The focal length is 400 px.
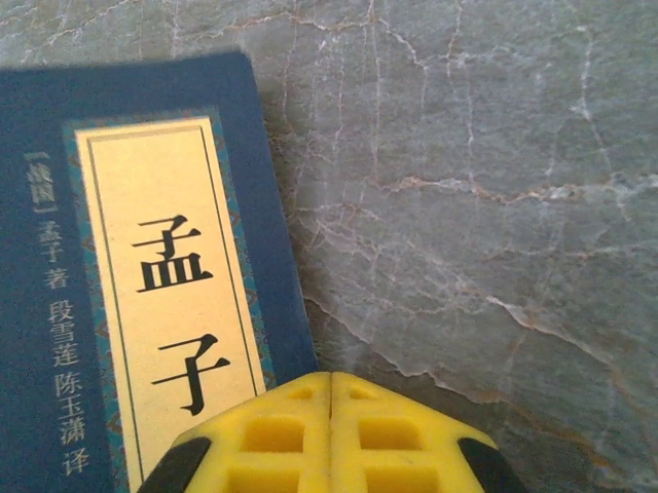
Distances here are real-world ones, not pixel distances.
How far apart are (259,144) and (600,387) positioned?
8.9cm

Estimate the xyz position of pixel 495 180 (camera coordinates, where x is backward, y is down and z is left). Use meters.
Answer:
(-0.085, -0.013, -0.034)

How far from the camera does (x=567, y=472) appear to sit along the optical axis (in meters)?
0.07

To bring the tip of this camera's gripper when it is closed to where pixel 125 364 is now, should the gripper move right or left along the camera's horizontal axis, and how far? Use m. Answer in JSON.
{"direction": "left", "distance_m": 0.044}

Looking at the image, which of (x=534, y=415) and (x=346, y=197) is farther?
(x=346, y=197)

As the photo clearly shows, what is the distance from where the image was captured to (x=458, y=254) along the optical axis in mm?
88

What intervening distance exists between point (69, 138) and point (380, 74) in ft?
0.25

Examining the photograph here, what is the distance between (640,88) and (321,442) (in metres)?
0.09

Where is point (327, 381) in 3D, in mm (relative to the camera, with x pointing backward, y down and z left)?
(-85, 29, 1)

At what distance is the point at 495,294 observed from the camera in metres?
0.08

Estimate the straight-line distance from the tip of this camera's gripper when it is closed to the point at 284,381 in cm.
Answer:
1.2

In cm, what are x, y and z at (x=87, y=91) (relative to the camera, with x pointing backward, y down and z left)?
(-9.5, -3.6, 5.8)

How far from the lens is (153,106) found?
0.10 meters

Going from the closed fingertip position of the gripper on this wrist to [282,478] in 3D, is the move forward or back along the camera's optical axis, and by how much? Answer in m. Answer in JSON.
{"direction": "back", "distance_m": 0.035}

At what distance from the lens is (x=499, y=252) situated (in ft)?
0.28

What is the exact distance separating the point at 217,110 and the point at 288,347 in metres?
0.06

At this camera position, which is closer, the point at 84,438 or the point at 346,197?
the point at 84,438

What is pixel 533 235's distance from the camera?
81mm

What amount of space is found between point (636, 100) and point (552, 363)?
2.05 inches

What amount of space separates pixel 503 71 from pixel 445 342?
60mm

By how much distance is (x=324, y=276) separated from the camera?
103 mm

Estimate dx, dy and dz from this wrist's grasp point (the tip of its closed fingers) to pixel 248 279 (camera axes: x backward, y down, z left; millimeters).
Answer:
(0, -27, 20)

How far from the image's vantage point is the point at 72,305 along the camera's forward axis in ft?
0.28

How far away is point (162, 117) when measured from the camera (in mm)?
97

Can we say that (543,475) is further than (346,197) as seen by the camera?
No
